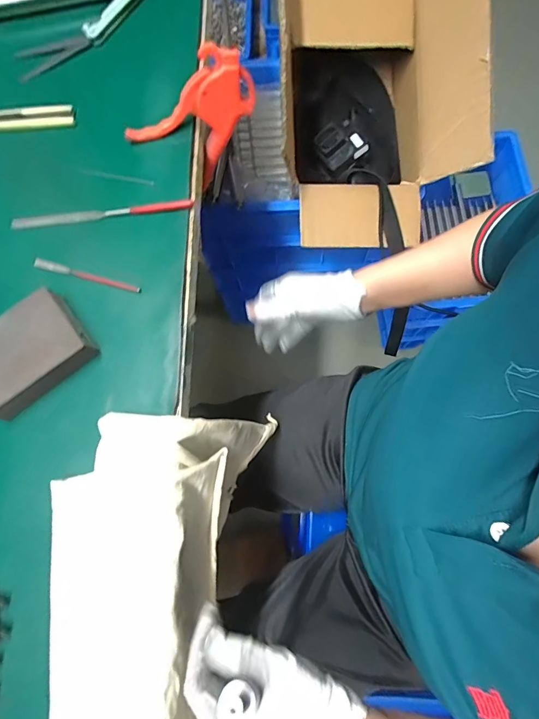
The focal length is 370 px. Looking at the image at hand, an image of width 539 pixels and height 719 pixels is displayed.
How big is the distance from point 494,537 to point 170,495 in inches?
8.83

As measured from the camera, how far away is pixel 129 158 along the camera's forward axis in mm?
388

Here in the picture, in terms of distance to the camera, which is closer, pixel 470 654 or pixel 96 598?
pixel 470 654

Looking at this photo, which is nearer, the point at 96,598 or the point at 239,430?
the point at 96,598

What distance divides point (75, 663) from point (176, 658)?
0.237 feet

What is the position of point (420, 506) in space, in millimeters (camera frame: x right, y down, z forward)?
(87, 85, 205)

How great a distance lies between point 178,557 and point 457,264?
361 mm

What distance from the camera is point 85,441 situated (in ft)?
1.039

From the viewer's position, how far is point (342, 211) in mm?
570

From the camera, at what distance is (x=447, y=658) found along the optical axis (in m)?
0.185

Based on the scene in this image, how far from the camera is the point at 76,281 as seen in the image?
35.3 cm

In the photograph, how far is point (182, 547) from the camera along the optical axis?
11.36 inches

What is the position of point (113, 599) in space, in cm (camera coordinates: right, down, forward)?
(-11.8, 18.3, 27.9)

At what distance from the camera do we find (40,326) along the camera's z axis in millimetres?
320

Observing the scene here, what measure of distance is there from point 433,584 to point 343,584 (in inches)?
10.48

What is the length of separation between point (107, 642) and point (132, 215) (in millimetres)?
355

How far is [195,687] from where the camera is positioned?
0.718ft

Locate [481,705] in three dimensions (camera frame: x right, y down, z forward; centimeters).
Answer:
(10.6, 17.3, 17.1)

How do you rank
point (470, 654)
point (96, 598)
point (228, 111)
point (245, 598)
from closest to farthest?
point (470, 654) < point (96, 598) < point (228, 111) < point (245, 598)

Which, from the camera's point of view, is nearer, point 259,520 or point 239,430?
point 239,430

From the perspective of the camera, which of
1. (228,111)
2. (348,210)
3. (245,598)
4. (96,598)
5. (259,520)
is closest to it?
(96,598)

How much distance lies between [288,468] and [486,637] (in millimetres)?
314

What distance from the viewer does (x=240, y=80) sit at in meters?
0.350
